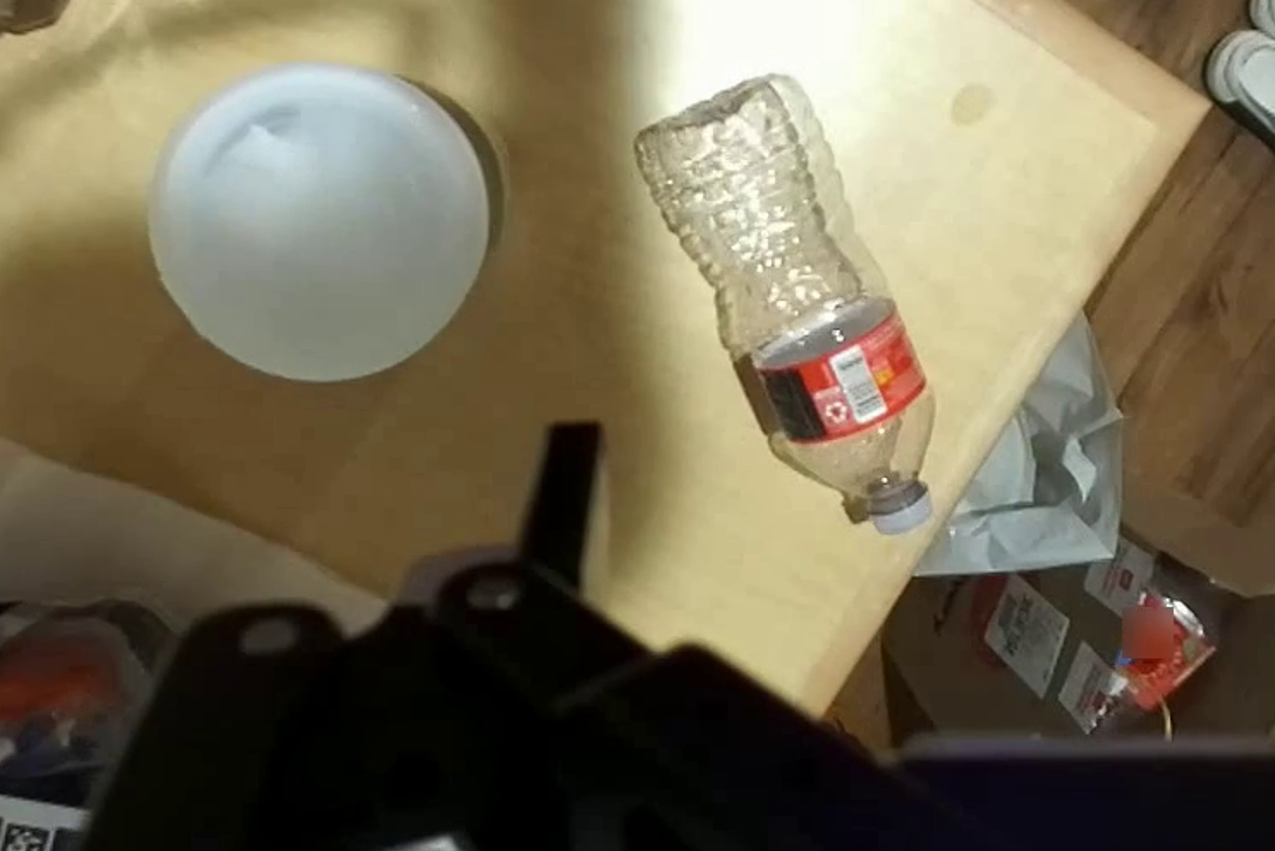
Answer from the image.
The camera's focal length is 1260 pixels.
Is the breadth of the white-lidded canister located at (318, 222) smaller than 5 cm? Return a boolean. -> false
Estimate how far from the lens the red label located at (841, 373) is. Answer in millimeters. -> 521
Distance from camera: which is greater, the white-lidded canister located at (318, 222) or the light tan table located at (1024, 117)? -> light tan table
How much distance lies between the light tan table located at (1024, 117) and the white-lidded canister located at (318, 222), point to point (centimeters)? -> 34.6
